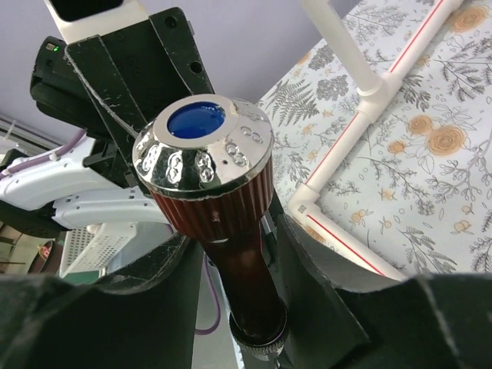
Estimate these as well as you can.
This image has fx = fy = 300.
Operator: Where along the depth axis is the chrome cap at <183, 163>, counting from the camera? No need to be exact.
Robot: Maybe 3 inches.
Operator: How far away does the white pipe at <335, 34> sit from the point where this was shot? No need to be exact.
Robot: Close to 13 inches.
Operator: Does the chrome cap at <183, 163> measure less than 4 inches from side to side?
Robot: Yes.
